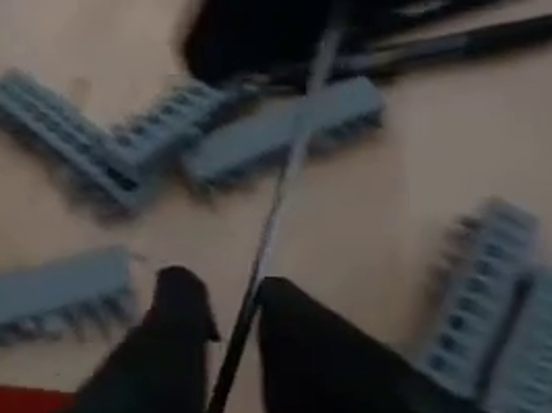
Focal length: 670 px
more distant of pixel (133, 58) / pixel (158, 376) = Pixel (133, 58).
estimated depth of pixel (201, 234) = 244 mm.
pixel (50, 93) z-depth = 257 mm.
camera proximity pixel (108, 368) vs pixel (176, 85) = Pixel (108, 368).
range to pixel (222, 164) = 249 mm.
Euclidean distance pixel (176, 85) to pixel (133, 58) = 25 mm.
range pixel (50, 93) to pixel (201, 234) = 84 mm.
